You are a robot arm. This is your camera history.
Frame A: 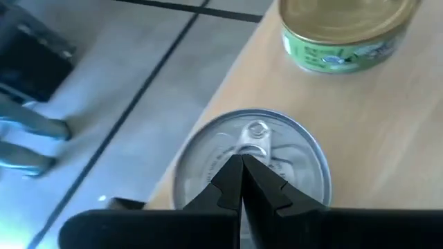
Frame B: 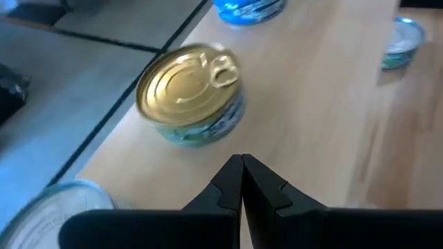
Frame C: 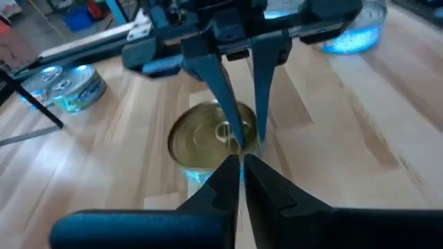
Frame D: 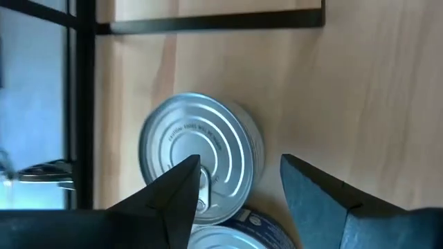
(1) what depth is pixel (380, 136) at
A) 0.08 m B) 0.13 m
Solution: B) 0.13 m
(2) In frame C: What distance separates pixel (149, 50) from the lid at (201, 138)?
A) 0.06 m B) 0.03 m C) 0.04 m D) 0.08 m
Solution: D) 0.08 m
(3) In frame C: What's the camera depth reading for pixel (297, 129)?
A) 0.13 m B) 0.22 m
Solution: B) 0.22 m
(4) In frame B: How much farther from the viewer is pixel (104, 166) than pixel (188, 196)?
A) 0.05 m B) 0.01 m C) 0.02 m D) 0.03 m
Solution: D) 0.03 m
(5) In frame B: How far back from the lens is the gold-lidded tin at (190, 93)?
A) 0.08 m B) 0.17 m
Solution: B) 0.17 m
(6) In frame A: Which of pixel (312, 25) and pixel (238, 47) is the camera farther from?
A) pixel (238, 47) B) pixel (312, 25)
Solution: A) pixel (238, 47)
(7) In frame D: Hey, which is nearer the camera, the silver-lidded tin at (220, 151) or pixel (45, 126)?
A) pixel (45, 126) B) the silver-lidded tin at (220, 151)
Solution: B) the silver-lidded tin at (220, 151)
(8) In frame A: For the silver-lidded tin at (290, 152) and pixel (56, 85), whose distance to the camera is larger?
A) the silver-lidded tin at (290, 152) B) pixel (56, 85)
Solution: B) pixel (56, 85)
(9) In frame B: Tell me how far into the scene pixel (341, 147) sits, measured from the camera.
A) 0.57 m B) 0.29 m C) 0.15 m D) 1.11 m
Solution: C) 0.15 m
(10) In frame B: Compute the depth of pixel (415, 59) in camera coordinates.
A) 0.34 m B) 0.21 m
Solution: A) 0.34 m
